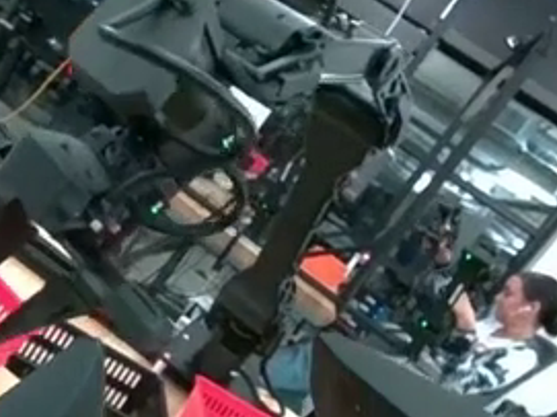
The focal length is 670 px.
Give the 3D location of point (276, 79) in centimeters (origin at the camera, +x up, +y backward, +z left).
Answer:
(7.7, -41.2, 0.4)

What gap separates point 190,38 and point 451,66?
16.318 feet

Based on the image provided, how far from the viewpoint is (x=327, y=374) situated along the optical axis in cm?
9.9

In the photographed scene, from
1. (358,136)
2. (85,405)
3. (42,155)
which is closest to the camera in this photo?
(85,405)

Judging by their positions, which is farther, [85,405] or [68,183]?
[68,183]

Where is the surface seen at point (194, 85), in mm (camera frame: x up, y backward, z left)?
(64, -349, 45)

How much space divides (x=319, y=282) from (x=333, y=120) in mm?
1621

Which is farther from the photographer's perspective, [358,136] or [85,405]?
[358,136]

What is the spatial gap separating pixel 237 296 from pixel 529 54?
1.908m

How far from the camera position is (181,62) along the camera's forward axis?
1.113 feet

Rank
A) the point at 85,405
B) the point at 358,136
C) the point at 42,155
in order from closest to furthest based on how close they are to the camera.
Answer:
the point at 85,405 → the point at 42,155 → the point at 358,136

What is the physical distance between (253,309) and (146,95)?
48.5 cm

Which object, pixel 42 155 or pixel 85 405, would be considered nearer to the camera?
pixel 85 405

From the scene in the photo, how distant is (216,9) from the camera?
1.339 ft

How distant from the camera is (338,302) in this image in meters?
2.225

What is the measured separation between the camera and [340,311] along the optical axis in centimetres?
218.3

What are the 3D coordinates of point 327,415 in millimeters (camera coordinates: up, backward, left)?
(-30, -99, -7)

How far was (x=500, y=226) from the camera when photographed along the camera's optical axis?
5121 mm

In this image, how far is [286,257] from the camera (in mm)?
753

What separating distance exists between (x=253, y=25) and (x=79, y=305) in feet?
0.645

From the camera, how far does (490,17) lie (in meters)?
5.052

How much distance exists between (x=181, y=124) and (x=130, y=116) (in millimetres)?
29

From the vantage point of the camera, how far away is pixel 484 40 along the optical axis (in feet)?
16.683
